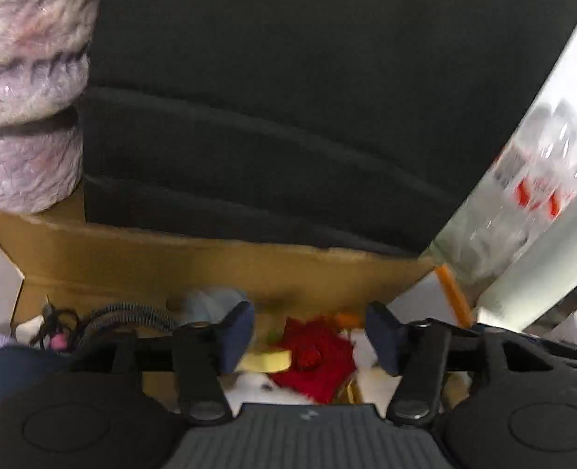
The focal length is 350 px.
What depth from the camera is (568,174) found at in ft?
0.889

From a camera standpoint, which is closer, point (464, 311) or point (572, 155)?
point (464, 311)

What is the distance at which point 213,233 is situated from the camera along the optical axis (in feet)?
0.797

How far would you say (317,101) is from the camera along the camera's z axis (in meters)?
0.180

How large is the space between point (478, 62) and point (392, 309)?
0.199 meters

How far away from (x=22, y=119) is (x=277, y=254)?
0.189 meters

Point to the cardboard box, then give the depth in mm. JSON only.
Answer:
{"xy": [202, 259], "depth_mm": 198}

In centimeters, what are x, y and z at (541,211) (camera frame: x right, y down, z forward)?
(25.8, -2.2, 28.6)

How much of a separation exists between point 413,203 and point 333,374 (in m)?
0.123

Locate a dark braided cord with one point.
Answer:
(128, 317)

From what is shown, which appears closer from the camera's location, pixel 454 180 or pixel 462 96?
pixel 462 96

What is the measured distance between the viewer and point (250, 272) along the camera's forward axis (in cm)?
21.1

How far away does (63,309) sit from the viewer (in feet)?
0.573

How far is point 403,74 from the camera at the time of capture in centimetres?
16.6

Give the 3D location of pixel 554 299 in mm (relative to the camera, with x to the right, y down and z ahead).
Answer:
(260, 67, 264)

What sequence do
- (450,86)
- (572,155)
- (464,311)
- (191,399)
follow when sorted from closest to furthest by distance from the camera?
(191,399), (450,86), (464,311), (572,155)

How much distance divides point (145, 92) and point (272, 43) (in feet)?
0.246

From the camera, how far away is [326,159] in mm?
205

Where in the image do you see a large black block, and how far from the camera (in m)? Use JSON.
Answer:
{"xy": [314, 75], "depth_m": 0.170}

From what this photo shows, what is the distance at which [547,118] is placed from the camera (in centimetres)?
27.0
